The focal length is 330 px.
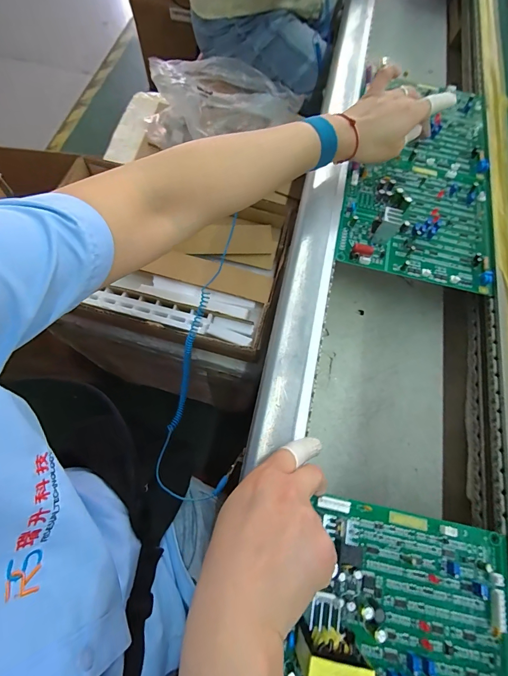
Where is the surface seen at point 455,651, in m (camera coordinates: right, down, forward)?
(0.156, 0.244, 0.257)

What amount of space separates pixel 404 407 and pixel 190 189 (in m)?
0.366

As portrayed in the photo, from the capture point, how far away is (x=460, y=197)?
0.429 m

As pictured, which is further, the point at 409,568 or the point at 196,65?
the point at 196,65

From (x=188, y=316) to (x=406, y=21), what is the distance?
957mm

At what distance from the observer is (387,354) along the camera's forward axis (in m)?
0.455

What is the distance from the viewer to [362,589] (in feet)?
0.875

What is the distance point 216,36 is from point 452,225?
0.809 m

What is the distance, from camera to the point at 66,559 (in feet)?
0.694

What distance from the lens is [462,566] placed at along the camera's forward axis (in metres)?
0.278

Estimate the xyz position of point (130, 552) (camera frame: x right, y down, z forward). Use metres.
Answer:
(-0.127, 0.221, 0.343)

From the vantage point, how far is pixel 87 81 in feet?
5.647

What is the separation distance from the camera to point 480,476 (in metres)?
0.337

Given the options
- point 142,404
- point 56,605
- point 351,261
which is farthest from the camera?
point 142,404

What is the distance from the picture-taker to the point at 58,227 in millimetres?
199

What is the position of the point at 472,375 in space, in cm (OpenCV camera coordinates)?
(25.4, 4.3, 38.1)

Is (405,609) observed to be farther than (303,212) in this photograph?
No

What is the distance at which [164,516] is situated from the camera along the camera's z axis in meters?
0.391

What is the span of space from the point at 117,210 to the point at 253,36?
2.767ft

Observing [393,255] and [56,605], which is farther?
[393,255]

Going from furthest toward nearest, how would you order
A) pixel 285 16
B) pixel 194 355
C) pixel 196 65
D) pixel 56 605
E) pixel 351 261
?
pixel 285 16 > pixel 196 65 > pixel 194 355 > pixel 351 261 > pixel 56 605

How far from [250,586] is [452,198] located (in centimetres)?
48.0

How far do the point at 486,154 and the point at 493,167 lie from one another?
0.024 meters
